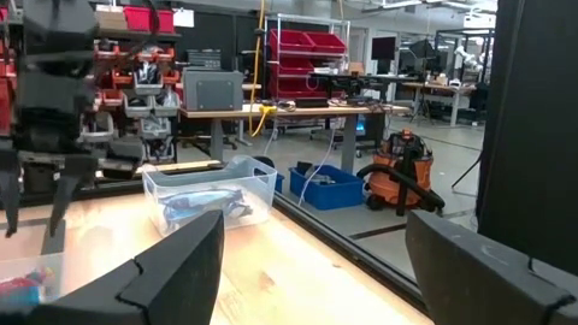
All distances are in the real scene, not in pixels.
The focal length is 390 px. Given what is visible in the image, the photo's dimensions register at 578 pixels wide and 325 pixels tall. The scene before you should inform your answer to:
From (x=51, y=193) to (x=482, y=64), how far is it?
5.64m

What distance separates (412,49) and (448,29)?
0.70 meters

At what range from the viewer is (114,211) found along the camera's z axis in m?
0.63

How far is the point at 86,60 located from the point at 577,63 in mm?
2117

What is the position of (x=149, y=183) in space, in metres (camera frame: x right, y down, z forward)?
(-0.211, 0.032, 0.585)

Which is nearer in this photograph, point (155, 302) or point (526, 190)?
point (155, 302)

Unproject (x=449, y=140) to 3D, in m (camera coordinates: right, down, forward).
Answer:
(2.010, -0.280, 4.920)

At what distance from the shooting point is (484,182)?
2.51m

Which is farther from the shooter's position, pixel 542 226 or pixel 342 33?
pixel 342 33

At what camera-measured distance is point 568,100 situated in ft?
6.04

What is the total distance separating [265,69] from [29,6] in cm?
338.6

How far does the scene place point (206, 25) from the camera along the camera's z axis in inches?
151.42

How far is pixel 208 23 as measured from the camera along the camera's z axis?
3853 mm

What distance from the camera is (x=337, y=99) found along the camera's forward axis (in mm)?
3284

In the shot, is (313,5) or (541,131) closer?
(541,131)

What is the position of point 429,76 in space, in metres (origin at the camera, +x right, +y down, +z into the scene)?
(1.874, -1.153, 5.241)

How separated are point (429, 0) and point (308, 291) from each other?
556.7cm

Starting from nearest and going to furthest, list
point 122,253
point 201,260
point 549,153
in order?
1. point 201,260
2. point 122,253
3. point 549,153

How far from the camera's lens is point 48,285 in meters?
0.38

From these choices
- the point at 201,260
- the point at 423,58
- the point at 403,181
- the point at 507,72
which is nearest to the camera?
the point at 201,260

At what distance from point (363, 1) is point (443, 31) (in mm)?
1189

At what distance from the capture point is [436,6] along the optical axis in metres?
5.30

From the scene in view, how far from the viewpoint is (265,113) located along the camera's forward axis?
243.1 cm
